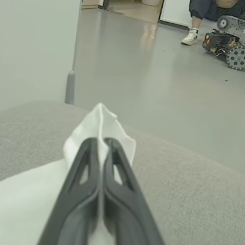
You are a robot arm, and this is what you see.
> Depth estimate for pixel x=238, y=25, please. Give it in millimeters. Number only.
2845
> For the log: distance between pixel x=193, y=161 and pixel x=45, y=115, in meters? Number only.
0.295
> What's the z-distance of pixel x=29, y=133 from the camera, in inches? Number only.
19.2
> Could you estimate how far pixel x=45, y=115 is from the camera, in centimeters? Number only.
56.9
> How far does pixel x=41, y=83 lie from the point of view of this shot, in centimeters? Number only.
102.3
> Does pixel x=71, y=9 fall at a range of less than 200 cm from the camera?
yes
